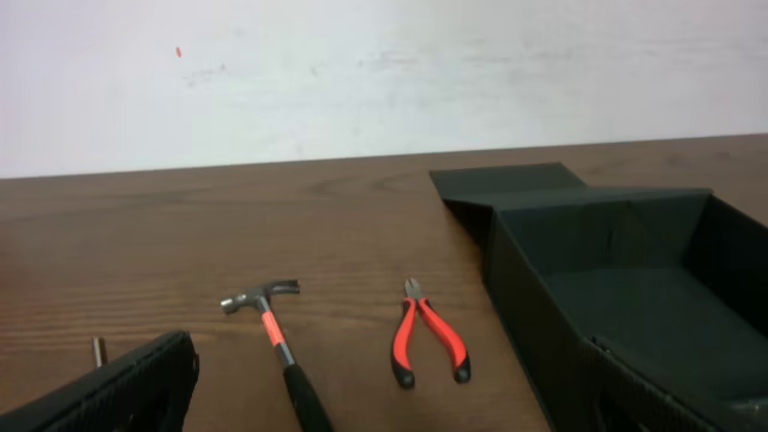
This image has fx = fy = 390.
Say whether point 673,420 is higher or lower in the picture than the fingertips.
Point 673,420 is lower in the picture.
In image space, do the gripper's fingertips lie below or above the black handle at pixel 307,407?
The gripper's fingertips appear above the black handle at pixel 307,407 in the 2D image.
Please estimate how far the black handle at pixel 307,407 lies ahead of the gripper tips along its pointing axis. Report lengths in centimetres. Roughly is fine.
Around 10 centimetres to go.
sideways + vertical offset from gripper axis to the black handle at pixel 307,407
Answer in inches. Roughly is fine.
It's 2 inches to the left and 6 inches down.
